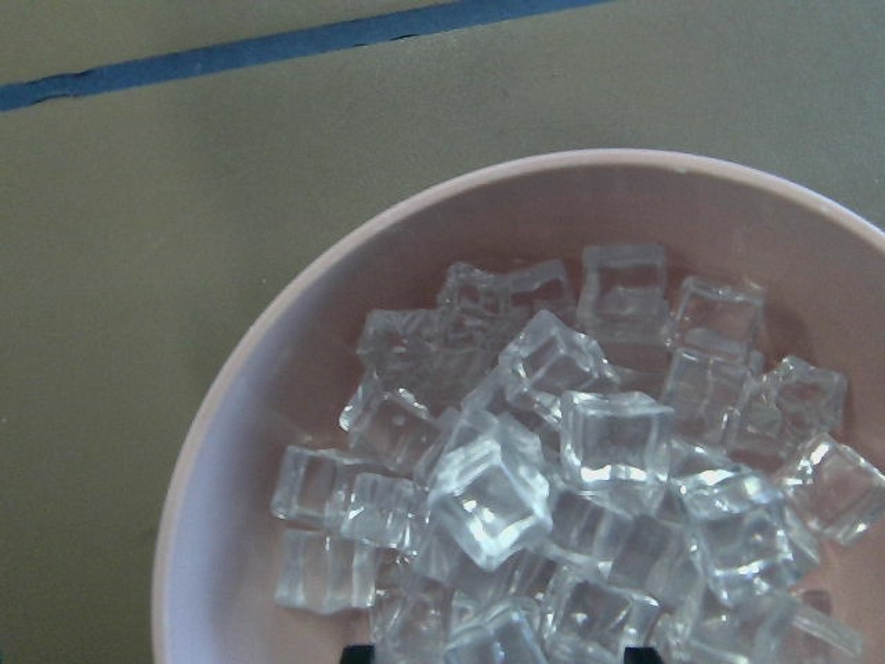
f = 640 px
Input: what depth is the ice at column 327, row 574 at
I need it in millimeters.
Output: The z-distance from the camera to the ice at column 327, row 574 is 188 mm.
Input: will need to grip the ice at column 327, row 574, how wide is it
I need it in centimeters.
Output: Edge to edge, the ice at column 327, row 574 spans 2.7 cm.
